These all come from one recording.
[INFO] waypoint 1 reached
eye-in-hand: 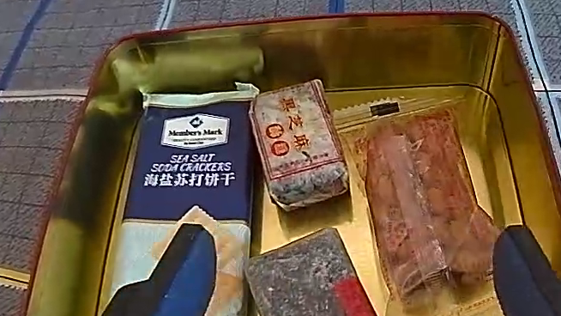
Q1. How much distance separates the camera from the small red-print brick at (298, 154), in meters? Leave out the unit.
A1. 0.206

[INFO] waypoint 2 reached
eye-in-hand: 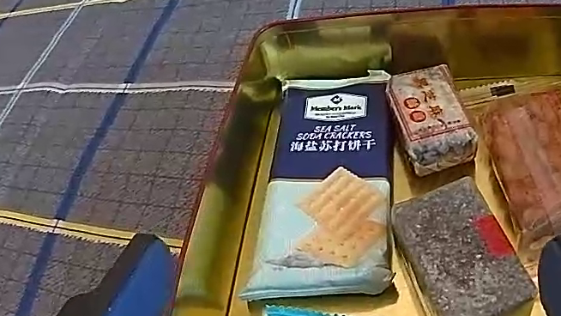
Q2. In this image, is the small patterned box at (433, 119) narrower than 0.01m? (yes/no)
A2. no

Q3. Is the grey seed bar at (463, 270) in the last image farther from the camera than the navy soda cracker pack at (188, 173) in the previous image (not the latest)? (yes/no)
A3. no

